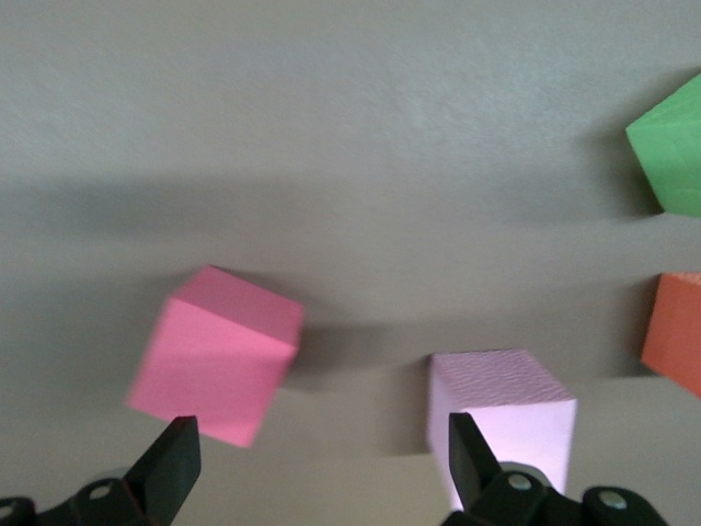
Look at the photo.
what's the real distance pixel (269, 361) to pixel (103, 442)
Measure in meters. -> Around 0.153 m.
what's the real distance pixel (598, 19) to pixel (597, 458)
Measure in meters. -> Around 0.280 m.
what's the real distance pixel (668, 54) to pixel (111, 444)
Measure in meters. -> Around 0.398 m.
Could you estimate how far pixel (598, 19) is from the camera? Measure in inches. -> Depth: 8.8 in.
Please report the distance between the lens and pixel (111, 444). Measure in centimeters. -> The depth is 26.4 cm.
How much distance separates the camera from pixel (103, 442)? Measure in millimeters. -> Its depth is about 263 mm.
